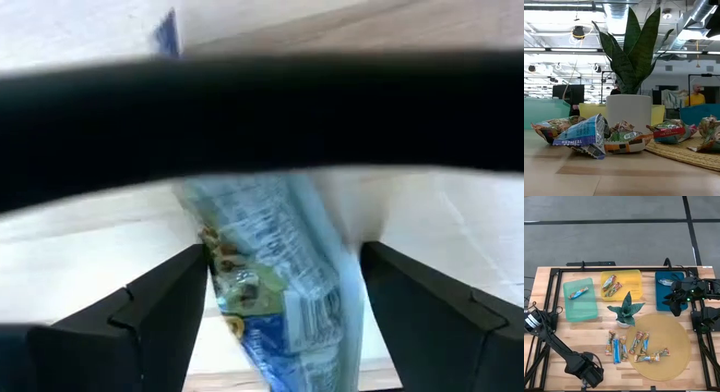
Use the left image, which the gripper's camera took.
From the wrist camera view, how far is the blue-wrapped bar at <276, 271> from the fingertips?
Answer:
0.007 m
